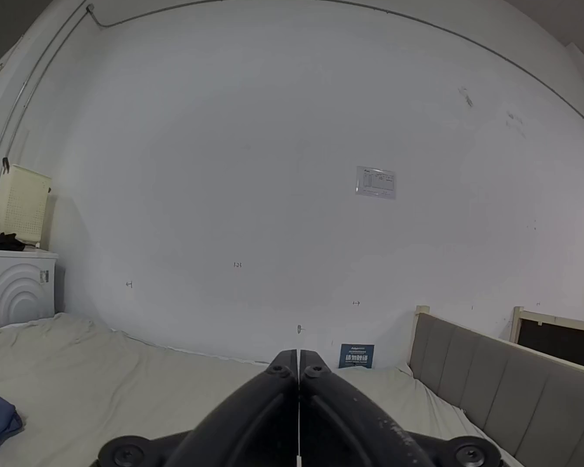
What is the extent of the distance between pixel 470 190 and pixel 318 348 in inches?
51.08

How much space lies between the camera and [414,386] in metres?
0.809

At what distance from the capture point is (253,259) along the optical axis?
121.1 cm

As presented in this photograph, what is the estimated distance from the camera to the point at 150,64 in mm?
1385

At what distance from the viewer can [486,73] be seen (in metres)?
1.396

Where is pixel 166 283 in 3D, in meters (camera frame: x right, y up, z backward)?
(-0.669, -0.259, -1.197)

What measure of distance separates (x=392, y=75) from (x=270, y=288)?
1549mm

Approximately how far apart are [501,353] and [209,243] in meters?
1.291

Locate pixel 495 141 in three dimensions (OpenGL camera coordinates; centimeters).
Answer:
(144.2, 68.5, -129.9)

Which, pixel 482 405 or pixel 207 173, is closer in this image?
pixel 482 405

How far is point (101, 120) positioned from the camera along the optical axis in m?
1.341

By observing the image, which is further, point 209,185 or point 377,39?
point 377,39

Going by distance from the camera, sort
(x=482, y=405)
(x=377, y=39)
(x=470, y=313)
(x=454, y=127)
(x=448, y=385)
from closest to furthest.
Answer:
(x=482, y=405) → (x=448, y=385) → (x=470, y=313) → (x=454, y=127) → (x=377, y=39)

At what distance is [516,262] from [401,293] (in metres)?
0.931

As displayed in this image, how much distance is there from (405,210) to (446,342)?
721 mm

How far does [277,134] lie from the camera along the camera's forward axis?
4.243ft

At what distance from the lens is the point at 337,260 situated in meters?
1.208

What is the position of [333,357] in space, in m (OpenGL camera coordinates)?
(0.208, -0.628, -1.142)

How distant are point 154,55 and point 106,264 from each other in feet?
5.087

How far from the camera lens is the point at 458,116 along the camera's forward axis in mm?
1322

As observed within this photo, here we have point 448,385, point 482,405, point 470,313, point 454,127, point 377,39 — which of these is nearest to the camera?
point 482,405

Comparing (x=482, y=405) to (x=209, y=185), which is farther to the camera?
(x=209, y=185)

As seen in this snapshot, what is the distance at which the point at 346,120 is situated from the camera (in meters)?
1.305
